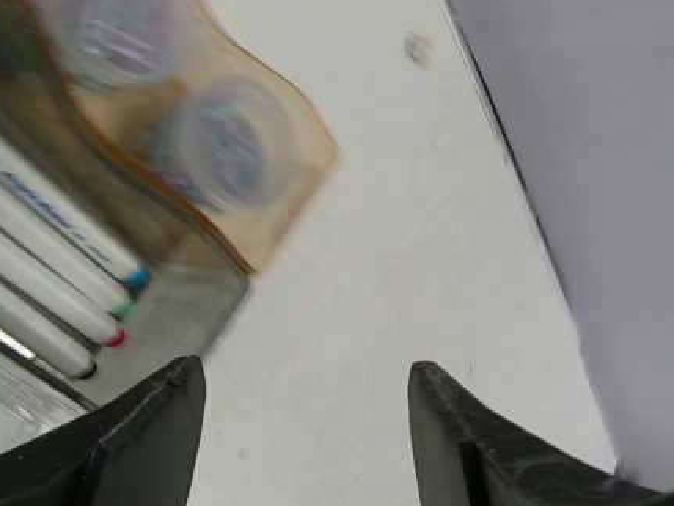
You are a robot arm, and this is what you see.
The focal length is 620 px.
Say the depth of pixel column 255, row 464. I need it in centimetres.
Estimated at 34.1 cm.
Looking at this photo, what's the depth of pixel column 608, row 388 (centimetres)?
Around 82.9 cm.
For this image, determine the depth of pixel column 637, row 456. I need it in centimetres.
Approximately 93.0 cm.
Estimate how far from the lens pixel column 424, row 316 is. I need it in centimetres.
Looks like 46.9 cm.
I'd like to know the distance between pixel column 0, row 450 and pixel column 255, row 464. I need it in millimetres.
Roughly 143 mm in a straight line.
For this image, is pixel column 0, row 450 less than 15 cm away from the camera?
no
